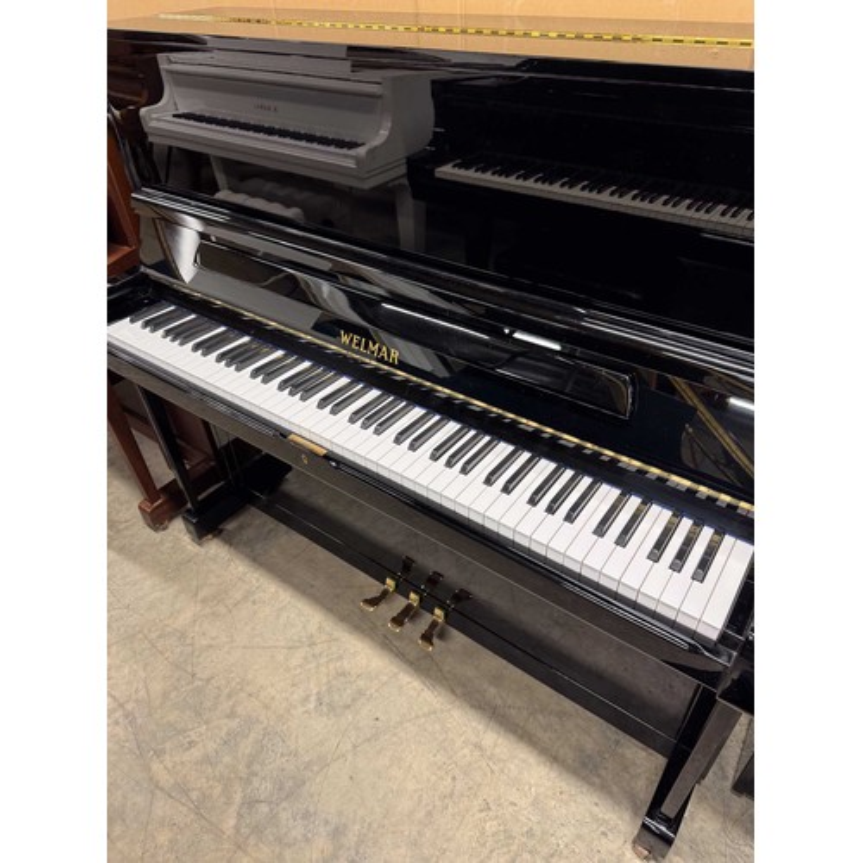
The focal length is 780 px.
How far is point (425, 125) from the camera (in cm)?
117.1
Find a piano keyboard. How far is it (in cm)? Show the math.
Position in the image: (461, 473)
Opposite edges: (125, 318), (736, 592)
Apparent size = √((736 - 125)² + (592 - 318)²) = 670 px
True size ≈ 98.0 cm
Distance from the camera = focal length × true size / apparent size = 780 × 98.0 / 670 = 114.1 cm
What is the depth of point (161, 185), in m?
1.561
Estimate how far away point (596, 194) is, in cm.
105.7
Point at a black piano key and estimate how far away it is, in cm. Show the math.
Position in the image: (686, 546)
Opposite edges: (674, 572), (699, 522)
Apparent size = √((699 - 674)² + (572 - 522)²) = 56 px
True size ≈ 7.4 cm
Distance from the camera = focal length × true size / apparent size = 780 × 7.4 / 56 = 103.1 cm
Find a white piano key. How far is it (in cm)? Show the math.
Position in the image: (725, 591)
Opposite edges: (705, 637), (748, 542)
Apparent size = √((748 - 705)² + (637 - 542)²) = 104 px
True size ≈ 13.0 cm
Distance from the camera = focal length × true size / apparent size = 780 × 13.0 / 104 = 97.5 cm
